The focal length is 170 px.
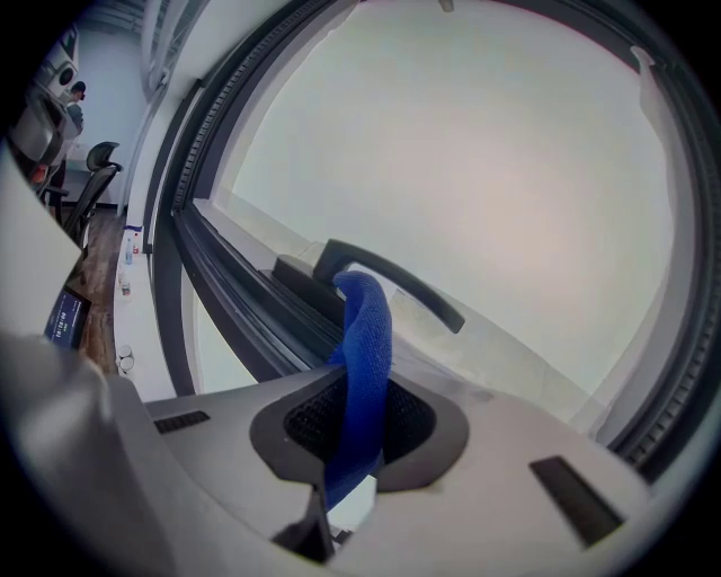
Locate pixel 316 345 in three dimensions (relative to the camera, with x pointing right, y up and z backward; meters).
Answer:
(-0.036, -0.046, -0.120)

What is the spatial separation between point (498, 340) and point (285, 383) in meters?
0.160

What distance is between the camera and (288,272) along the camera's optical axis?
14.9 cm

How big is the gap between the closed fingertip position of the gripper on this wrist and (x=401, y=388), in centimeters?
4.0

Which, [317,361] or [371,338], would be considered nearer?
[371,338]

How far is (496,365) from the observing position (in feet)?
0.396

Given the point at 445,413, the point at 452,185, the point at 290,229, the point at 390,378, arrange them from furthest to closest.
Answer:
the point at 290,229
the point at 452,185
the point at 390,378
the point at 445,413

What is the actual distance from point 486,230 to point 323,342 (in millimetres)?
154

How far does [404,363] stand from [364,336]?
70 mm

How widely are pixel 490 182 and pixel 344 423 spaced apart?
204 mm

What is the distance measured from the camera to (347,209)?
0.165 metres

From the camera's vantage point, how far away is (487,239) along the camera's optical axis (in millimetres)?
118

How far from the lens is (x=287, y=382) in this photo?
7.2cm

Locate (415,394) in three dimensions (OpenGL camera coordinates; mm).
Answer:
(24, -52, -69)

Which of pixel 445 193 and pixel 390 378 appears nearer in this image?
pixel 390 378

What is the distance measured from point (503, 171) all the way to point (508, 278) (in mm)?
92

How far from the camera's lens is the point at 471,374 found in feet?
0.427

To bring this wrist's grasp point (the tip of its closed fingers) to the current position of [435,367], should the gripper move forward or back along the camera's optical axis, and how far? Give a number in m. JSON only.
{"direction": "forward", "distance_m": 0.030}

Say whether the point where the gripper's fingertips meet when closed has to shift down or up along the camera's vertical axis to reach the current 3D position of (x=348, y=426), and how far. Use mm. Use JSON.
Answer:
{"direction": "down", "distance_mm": 27}

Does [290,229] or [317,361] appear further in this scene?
[290,229]

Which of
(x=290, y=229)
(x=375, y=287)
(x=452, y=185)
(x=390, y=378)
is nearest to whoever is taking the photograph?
(x=390, y=378)

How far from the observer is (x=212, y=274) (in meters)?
0.146

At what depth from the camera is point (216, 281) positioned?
14.1cm

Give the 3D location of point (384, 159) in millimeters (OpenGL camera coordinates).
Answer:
(20, 121, -145)

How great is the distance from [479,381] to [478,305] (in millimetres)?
73

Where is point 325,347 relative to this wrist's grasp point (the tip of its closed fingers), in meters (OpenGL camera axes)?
(-0.022, 0.006, -0.011)

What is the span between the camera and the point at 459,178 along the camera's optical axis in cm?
12.2
